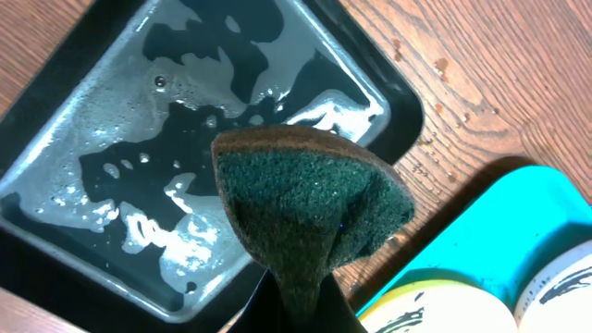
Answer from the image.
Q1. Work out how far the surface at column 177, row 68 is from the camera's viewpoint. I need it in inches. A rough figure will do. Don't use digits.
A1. Eight inches.

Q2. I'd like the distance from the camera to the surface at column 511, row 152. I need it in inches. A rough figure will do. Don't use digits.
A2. Ten inches.

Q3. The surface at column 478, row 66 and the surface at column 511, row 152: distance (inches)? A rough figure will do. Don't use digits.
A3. Three inches.

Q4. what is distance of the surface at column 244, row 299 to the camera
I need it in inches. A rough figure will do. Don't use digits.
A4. Ten inches.

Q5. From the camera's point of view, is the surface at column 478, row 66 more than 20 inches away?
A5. No.

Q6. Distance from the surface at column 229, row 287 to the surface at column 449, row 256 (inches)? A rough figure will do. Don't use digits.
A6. Eight inches.

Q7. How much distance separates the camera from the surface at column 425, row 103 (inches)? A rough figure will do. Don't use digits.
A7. Nine inches.

